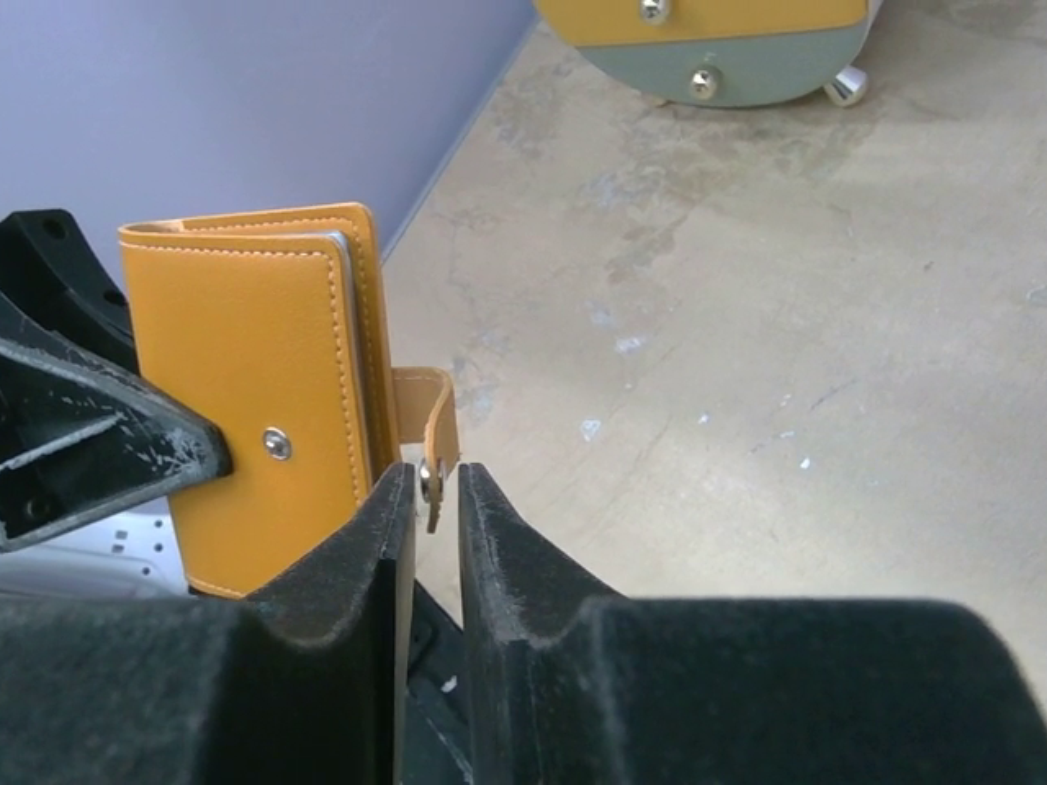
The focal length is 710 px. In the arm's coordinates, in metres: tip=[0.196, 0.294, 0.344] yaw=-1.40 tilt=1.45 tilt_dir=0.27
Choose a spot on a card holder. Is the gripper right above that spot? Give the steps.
Card holder: at (254, 285)
Spot straight below the gripper: (834, 671)
Error right in the image ≈ -0.028 m
Error up in the image ≈ 0.044 m
Image right, in the arm's axes = (cos(yaw), sin(yaw)) = (cos(-1.40), sin(-1.40)) = (0.170, -0.985)
Image up, in the arm's axes = (-sin(yaw), cos(yaw)) = (0.985, 0.170)
Move = error right · image right + error up · image up = -0.028 · (0.170, -0.985) + 0.044 · (0.985, 0.170) = (0.039, 0.035) m
Goal = tip + move = (0.196, 0.294) + (0.039, 0.035) = (0.235, 0.329) m
Distance to move = √(0.039² + 0.035²) = 0.052 m
Lined up (within 0.02 m)? 0.052 ≥ 0.02, so no
